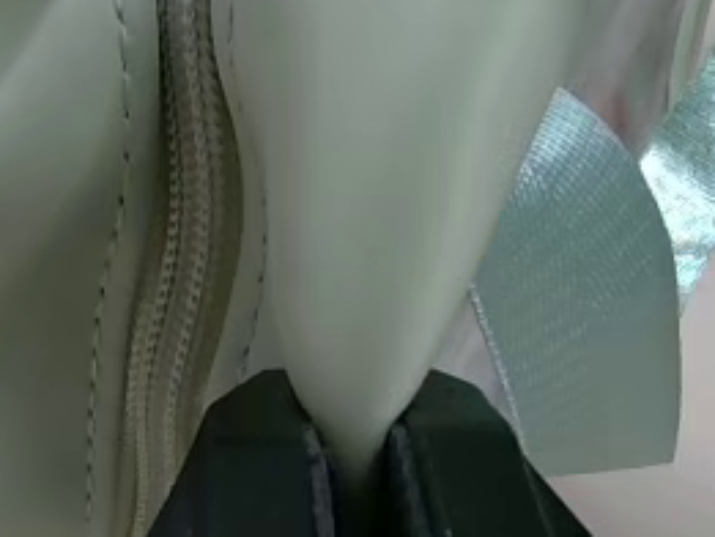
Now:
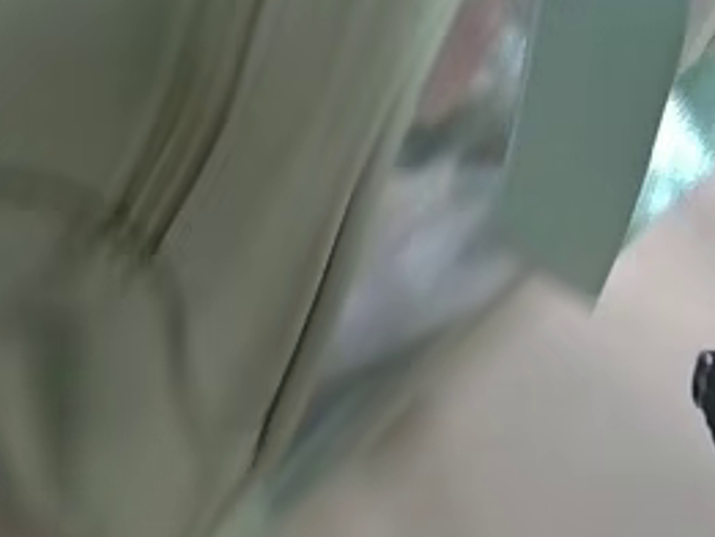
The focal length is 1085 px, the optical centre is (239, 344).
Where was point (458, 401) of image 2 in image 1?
out of view
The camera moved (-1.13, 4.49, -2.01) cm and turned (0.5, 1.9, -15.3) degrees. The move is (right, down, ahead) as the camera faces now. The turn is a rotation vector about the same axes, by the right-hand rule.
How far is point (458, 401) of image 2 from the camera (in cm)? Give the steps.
In image 1: out of view, so can't triangulate
Depth by eye ≈ 26.0 cm
